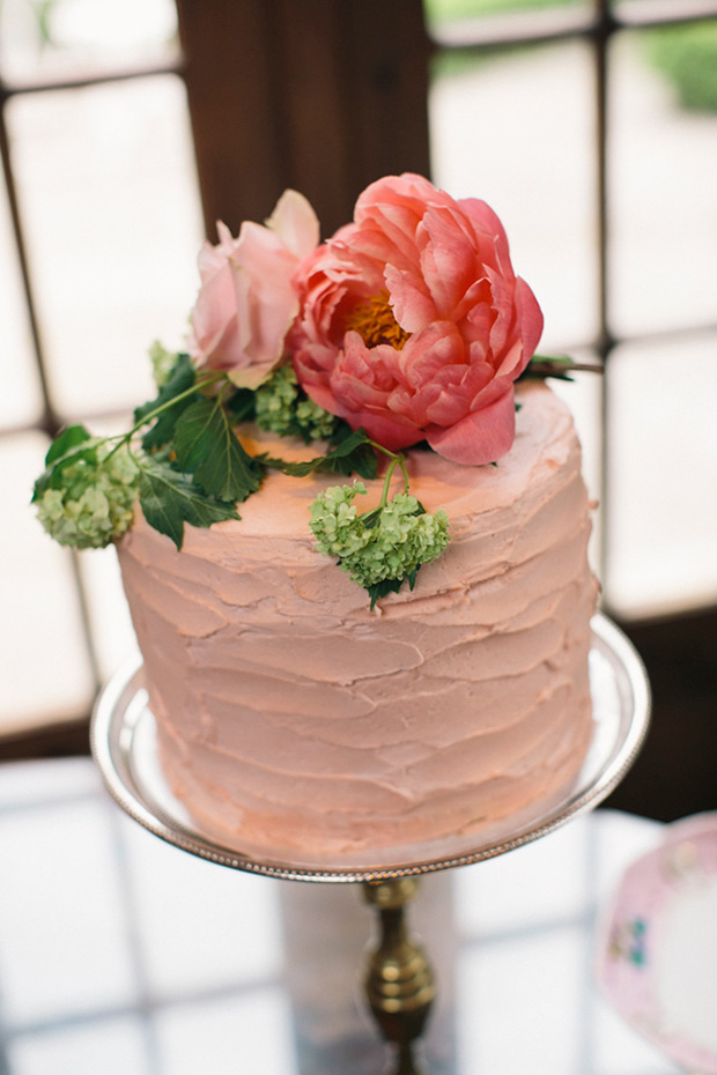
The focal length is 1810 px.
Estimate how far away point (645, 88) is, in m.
1.047
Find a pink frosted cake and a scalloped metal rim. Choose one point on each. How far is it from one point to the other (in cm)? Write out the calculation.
Pink frosted cake: pixel (331, 572), depth ≈ 64.1 cm
Scalloped metal rim: pixel (201, 845), depth ≈ 70.4 cm
Gap across the image ≈ 11.9 cm
Depth gap = 70.4 - 64.1 = 6.3 cm
Total distance = √(gap across the image² + depth gap²) = √(11.9² + 6.3²) = 13.5 cm
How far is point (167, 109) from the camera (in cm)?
99.0
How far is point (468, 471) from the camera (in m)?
0.669
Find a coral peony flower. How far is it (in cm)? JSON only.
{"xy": [418, 323], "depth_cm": 63.3}
